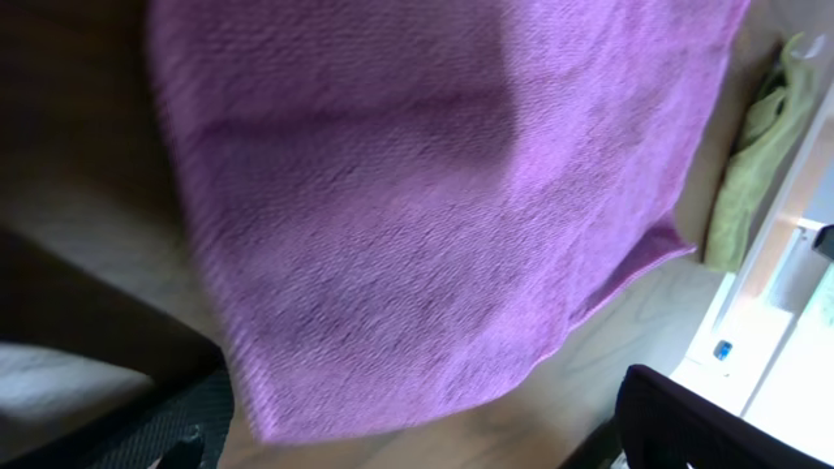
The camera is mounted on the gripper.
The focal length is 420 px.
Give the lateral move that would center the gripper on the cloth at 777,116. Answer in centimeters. right by 32.0 cm
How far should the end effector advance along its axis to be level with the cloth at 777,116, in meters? 0.314 m
